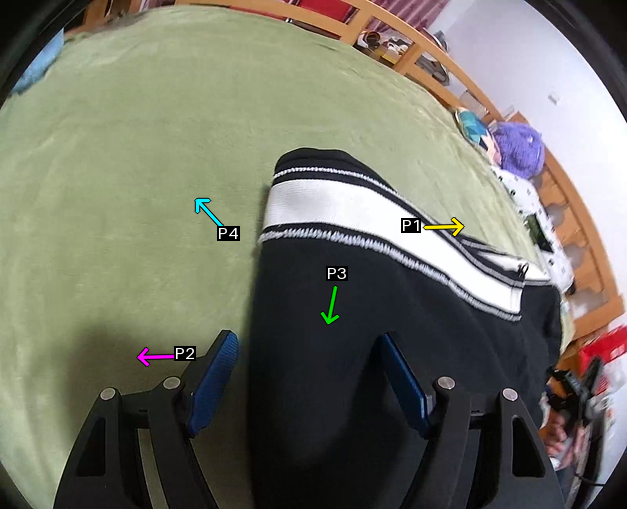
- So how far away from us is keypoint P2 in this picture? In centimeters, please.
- 8.5 cm from the camera.
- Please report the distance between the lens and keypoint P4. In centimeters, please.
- Close to 13.2 cm.
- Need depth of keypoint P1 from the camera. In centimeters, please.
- Looks like 28.7 cm.
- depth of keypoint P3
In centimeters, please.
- Roughly 11.0 cm.
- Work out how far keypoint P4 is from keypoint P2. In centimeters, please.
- Roughly 9.5 cm.
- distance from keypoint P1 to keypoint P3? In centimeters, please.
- It comes to 28.4 cm.
